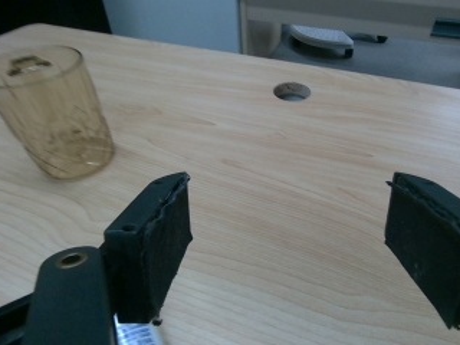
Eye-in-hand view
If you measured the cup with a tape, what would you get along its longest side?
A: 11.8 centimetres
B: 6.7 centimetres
A
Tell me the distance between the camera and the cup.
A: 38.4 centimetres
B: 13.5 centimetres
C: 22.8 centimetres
C
